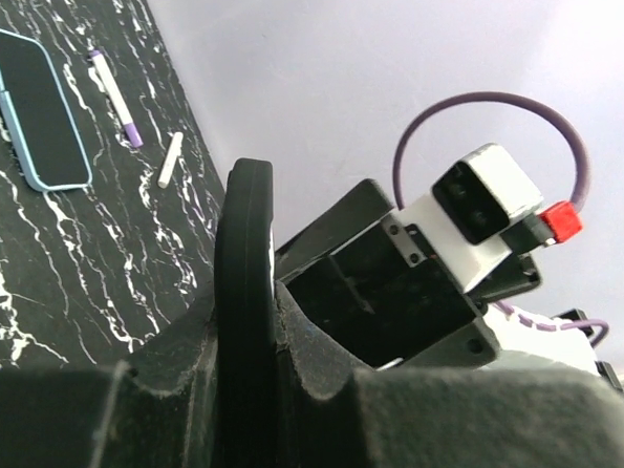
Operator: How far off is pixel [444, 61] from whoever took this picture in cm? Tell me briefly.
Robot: About 71.0 cm from the camera.
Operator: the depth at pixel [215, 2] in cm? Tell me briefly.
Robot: Close to 73.5 cm.
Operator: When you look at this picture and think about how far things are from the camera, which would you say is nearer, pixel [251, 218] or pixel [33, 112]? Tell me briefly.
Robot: Pixel [251, 218] is the nearer one.
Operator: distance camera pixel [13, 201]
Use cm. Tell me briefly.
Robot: It's about 34.4 cm away.
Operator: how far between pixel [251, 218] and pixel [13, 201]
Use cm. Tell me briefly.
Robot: My estimate is 33.7 cm.
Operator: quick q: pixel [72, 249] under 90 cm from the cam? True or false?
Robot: True.
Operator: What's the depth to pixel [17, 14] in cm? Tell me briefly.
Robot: It's 41.4 cm away.
